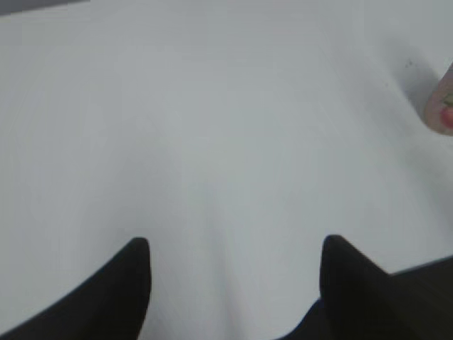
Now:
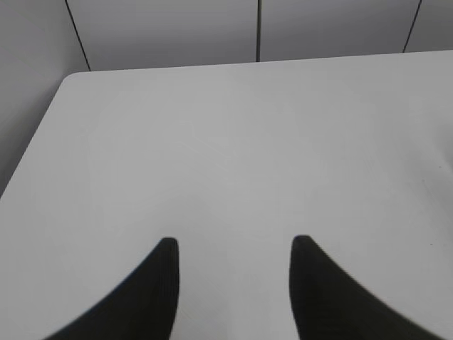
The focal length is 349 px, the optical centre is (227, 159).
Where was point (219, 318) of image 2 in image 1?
[191, 296]
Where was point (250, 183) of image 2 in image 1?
[202, 147]
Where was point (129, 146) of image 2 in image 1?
[59, 125]
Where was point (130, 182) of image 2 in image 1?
[69, 166]
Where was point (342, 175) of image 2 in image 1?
[295, 124]
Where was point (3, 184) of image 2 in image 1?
out of view
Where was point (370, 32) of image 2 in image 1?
out of view
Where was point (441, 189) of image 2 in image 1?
[391, 124]
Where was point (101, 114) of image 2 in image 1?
[19, 91]
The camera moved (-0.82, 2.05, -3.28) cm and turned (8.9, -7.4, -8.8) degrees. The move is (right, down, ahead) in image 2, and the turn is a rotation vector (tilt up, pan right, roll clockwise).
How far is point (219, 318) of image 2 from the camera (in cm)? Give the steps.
Match in image 1: (191, 296)
Lens distortion: small
With the camera's turn undone = (191, 296) rotated by (-8.9, 7.4, 8.8) degrees = (209, 357)
Shift in y = 357 − 318 = 39 px
Pixels from centre = 357 − 159 = 198 px
Depth = (focal length × move down − pixels from centre × move ahead) / shift = (349 × 2.05 − 198 × (-3.28)) / 39 = (715.45 − (-649.44)) / 39 = 1364.89 / 39 = 35.0 cm
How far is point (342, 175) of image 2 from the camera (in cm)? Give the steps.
Match in image 1: (295, 124)
Lens distortion: small
With the camera's turn undone = (295, 124) rotated by (-8.9, 7.4, 8.8) degrees = (344, 193)
Shift in y = 193 − 175 = 18 px
Pixels from centre = 193 − 159 = 34 px
Depth = (focal length × move down − pixels from centre × move ahead) / shift = (349 × 2.05 − 34 × (-3.28)) / 18 = (715.45 − (-111.52)) / 18 = 826.97 / 18 = 45.9 cm
